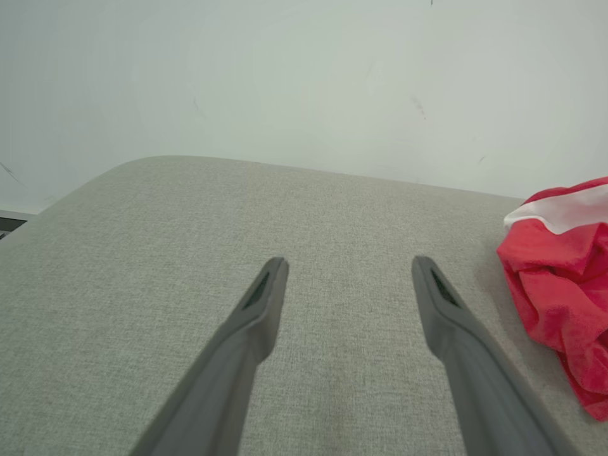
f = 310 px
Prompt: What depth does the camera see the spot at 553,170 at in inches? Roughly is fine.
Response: 24 inches.

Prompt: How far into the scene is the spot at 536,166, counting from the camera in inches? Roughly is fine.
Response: 24 inches.

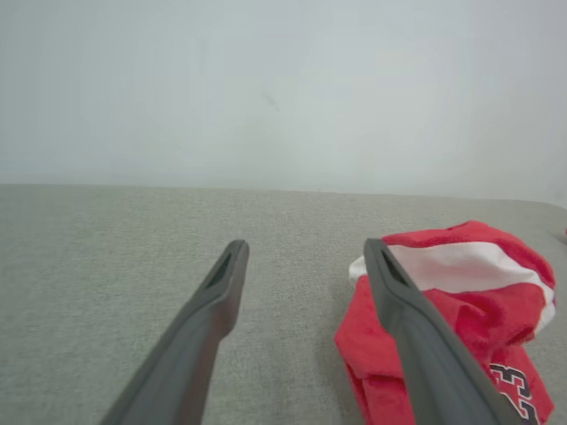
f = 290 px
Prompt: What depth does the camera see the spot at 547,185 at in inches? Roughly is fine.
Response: 30 inches.

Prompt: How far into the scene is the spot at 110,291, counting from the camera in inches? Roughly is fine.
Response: 8 inches.

